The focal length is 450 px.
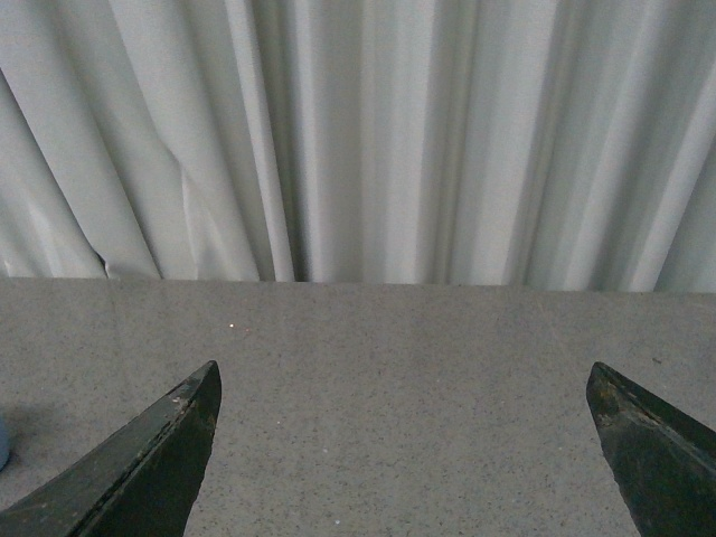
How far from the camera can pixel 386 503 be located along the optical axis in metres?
0.374

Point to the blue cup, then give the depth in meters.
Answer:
[3,444], 0.407 meters

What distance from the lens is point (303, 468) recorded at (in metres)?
0.403

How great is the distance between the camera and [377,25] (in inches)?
21.35

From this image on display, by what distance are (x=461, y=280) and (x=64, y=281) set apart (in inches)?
24.65

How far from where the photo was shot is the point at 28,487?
38.8 cm

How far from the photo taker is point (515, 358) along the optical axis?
1.746ft

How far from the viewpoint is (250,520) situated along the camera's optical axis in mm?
362

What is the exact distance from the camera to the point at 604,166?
0.582 meters

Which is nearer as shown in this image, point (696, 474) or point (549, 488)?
point (696, 474)

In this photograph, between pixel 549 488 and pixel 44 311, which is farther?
pixel 44 311

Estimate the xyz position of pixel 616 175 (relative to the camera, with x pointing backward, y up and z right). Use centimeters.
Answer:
(-58.6, 13.1, 34.3)

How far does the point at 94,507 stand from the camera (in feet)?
0.197

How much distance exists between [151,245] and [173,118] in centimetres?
22.3

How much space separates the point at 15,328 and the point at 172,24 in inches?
17.22

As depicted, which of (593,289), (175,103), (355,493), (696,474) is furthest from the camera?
(593,289)

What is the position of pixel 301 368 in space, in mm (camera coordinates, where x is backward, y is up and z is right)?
(-516, -110, -66)

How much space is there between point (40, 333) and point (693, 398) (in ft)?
2.558
